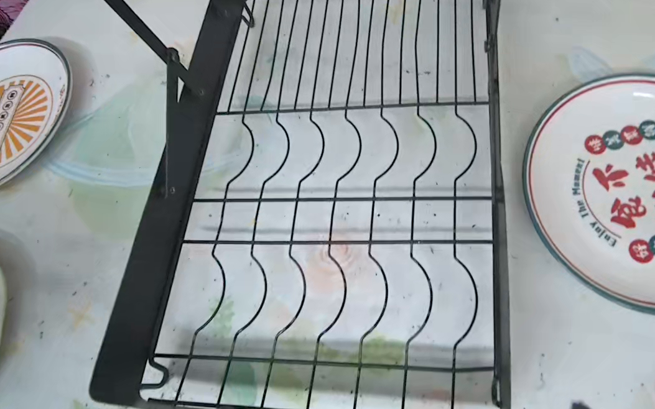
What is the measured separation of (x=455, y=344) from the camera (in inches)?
12.58

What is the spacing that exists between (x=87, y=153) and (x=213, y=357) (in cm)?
27.4

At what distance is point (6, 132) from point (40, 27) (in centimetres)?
15.8

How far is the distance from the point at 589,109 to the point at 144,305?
40.7 centimetres

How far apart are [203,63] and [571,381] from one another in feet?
1.361

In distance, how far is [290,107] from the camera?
44.8 centimetres

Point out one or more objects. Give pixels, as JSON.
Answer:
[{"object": "black wire dish rack", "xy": [353, 215]}]

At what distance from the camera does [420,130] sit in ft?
1.292

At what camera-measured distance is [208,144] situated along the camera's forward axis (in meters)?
0.441

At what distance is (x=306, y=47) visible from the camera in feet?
1.513

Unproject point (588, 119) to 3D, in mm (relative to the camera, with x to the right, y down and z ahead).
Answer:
(236, -72, 339)

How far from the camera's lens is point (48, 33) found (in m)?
0.614

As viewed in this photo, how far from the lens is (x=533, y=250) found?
32.6 cm

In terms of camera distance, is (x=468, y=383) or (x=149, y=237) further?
(x=149, y=237)

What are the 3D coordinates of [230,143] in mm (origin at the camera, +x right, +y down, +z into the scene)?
(-95, -59, 457)

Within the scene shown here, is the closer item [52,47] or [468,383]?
[468,383]

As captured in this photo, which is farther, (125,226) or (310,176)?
(125,226)

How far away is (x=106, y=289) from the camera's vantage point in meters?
0.440
